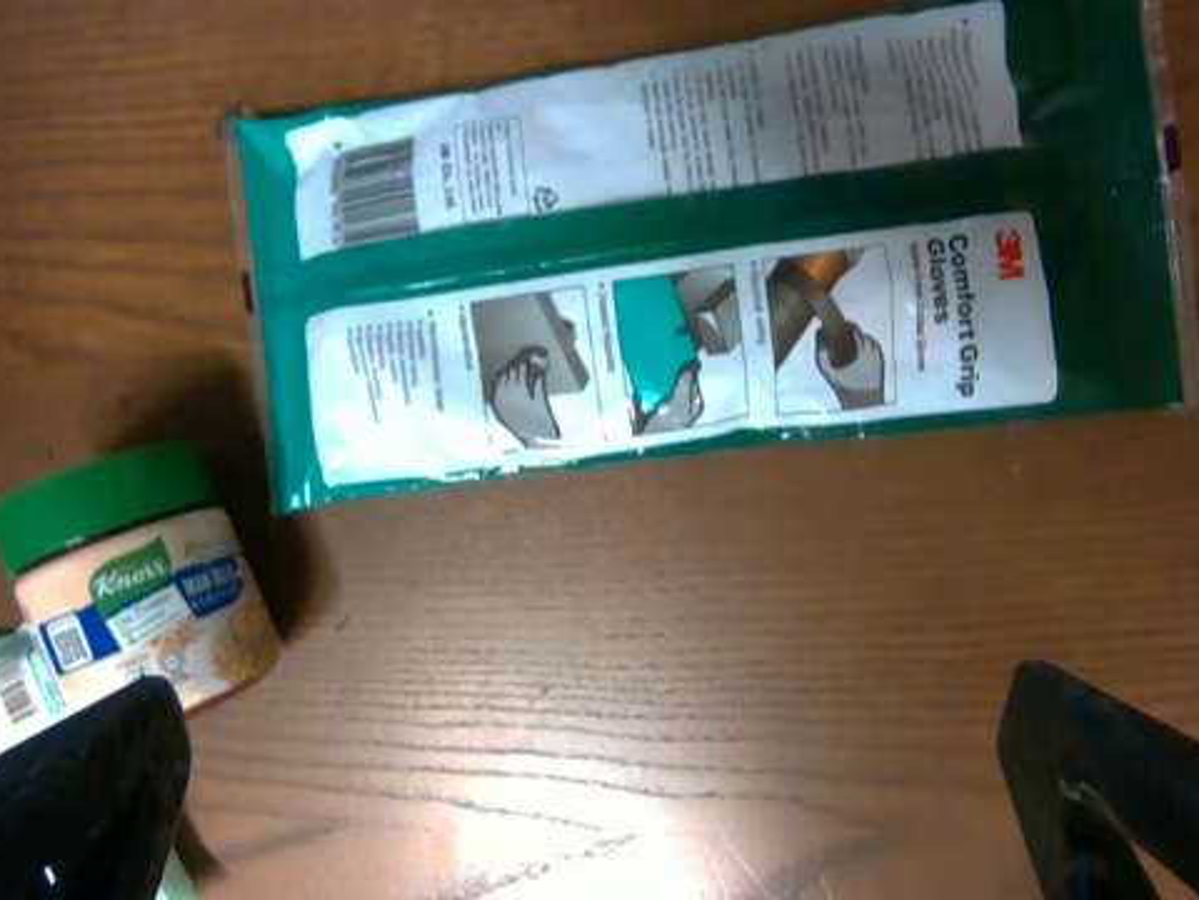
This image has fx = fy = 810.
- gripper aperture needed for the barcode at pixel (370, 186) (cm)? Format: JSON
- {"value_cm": 2.9}
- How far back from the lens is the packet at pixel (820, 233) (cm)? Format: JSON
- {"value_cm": 25.4}
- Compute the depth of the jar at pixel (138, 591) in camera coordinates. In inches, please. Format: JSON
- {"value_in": 9.5}
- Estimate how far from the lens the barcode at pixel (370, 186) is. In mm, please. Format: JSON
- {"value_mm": 277}
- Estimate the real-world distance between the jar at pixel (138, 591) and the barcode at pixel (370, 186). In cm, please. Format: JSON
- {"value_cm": 15.0}
